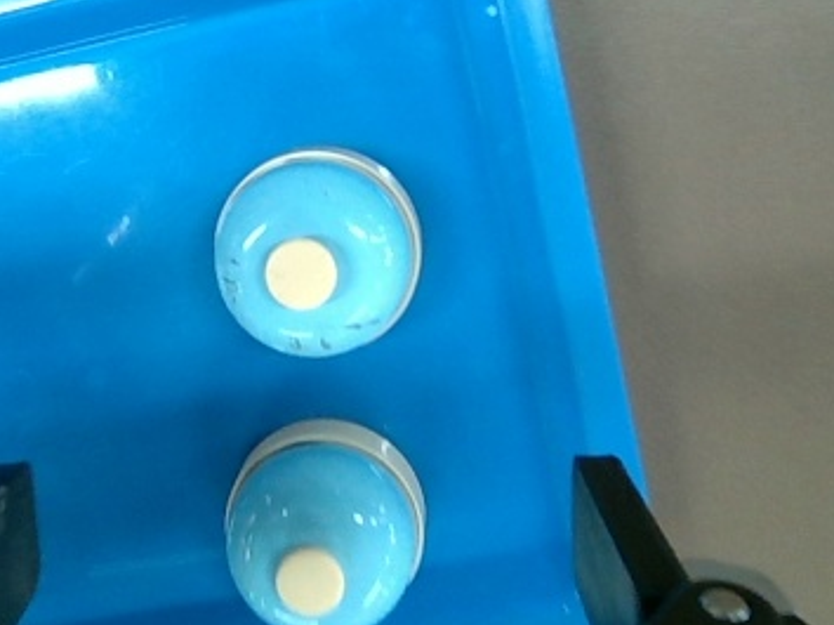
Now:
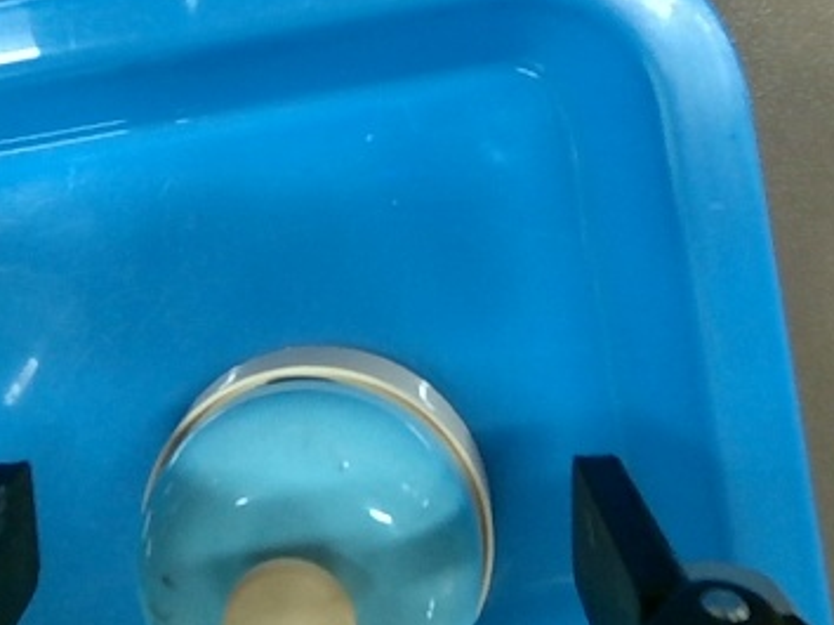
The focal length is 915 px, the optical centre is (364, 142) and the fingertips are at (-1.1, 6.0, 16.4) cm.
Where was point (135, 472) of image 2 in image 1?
[207, 231]
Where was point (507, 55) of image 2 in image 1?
out of view
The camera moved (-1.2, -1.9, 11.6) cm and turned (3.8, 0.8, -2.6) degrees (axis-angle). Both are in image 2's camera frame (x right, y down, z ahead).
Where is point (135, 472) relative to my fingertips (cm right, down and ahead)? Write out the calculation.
Same point in image 1: (207, 231)
Lens distortion: small
Corrected for the turn = (207, 231) rotated by (-3.8, -0.8, 2.6) degrees = (187, 285)
Disparity in y = 285 - 472 = -187 px
Pixels from centre = 285 - 142 = 143 px
Depth = (focal length · move down - pixels from centre · move ahead) / disparity = (915 · (-1.9) - 143 · 11.6) / (-187) = (-1738.5 - 1658.8) / (-187) = -3397.3 / (-187) = 18.2 cm
Right of the camera = (x - centre x) · depth / focal length = (135 - 364) · 18.2 / 915 = -4.6 cm
Down from the camera = (y - centre y) · depth / focal length = (472 - 142) · 18.2 / 915 = 6.6 cm
From the fingertips = (right, down, depth) - fingertips = (-4.6, 6.6, 18.2) - (-1.1, 6.0, 16.4) = (-3.5, 0.6, 1.8) cm
If I closed now, would that point be between the fingertips? no
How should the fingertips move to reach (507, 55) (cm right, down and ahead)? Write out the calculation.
Same point in image 1: out of view, so can't triangulate
Depth by eye ≈ 16.4 cm
Right of the camera = (x - centre x) · depth / focal length = (507 - 364) · 16.4 / 915 = 2.6 cm
Down from the camera = (y - centre y) · depth / focal length = (55 - 142) · 16.4 / 915 = -1.6 cm
From the fingertips = (right, down, depth) - fingertips = (2.6, -1.6, 16.4) - (-1.1, 6.0, 16.4) = (3.7, -7.6, 0.0) cm
If I closed now, would that point be between the fingertips? no
